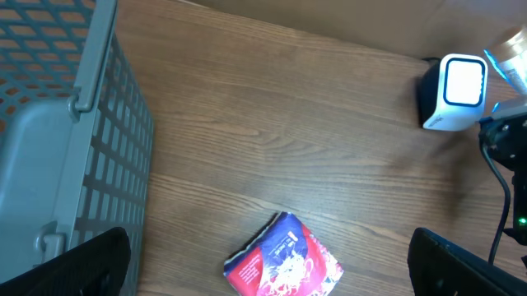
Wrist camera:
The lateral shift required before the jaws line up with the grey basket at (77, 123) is 14.6 cm to the left.
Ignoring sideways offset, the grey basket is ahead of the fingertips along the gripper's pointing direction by 12.5 cm.
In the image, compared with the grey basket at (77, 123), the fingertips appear lower.
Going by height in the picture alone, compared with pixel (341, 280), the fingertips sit higher.
